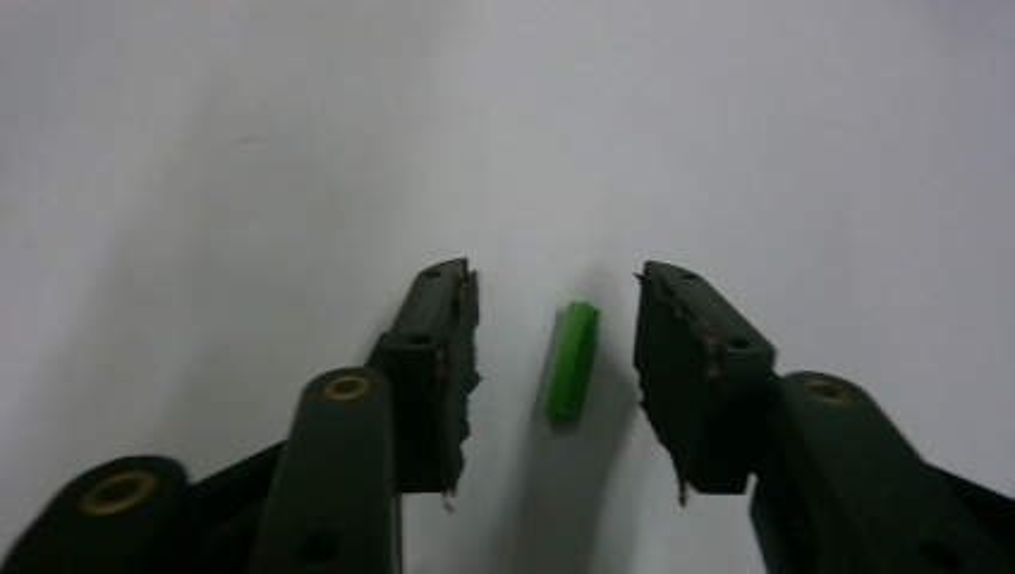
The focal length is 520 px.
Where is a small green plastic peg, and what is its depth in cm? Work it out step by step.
Pixel: (573, 362)
Edge pixels: (559, 425), (586, 304)
Size in the image = √((586 - 559)² + (425 - 304)²) = 124 px
Physical size ≈ 2.6 cm
Distance = focal length × physical size / size in the image = 520 × 2.6 / 124 = 10.9 cm
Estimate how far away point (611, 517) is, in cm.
10.3
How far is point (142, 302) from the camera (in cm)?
10.3
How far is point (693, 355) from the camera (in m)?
0.072
